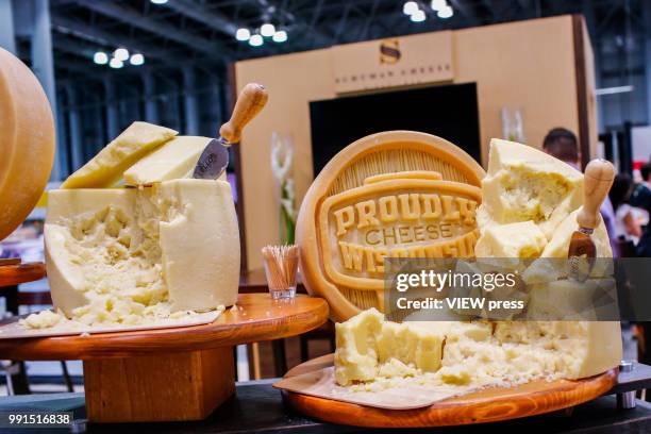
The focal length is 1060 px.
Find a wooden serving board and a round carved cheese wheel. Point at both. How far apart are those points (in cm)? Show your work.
Wooden serving board: pixel (454, 406), depth ≈ 148.4 cm
Round carved cheese wheel: pixel (384, 214), depth ≈ 185.3 cm
Offset across the image ≈ 28.2 cm
Depth offset = 185.3 − 148.4 = 36.9 cm
Distance = √(offset across the image² + depth offset²) = √(28.2² + 36.9²) = 46.4 cm
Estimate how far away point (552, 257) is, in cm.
158.5
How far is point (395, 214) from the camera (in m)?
1.855
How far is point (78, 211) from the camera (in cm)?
173.5
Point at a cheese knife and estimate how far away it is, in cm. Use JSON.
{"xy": [589, 218], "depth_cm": 154.3}
